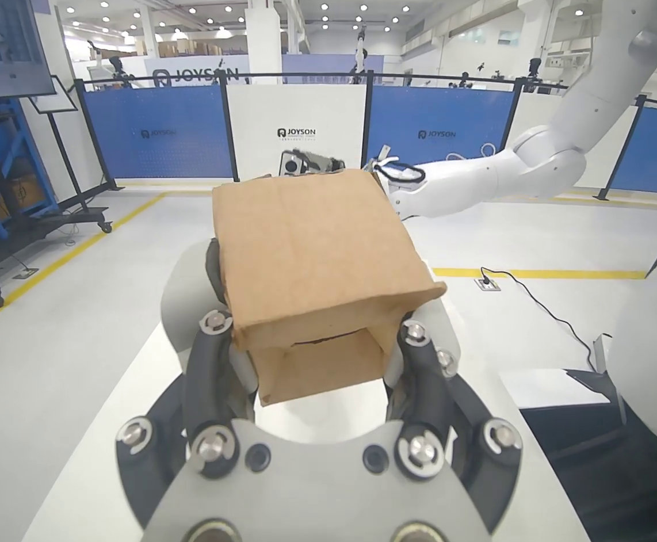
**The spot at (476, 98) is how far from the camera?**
2.68 metres

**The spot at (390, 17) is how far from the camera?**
5.74 metres

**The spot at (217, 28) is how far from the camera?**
4.53 metres

